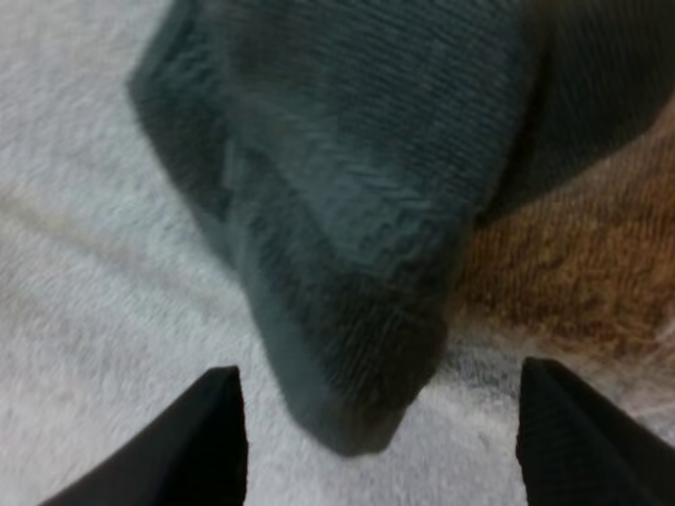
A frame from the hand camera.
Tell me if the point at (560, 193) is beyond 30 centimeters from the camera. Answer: No
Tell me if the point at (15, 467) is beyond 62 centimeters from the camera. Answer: No
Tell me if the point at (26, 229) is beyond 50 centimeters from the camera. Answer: No
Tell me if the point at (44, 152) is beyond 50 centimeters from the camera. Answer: No
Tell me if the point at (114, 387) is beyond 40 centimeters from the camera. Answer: No
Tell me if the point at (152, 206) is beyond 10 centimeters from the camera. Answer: Yes
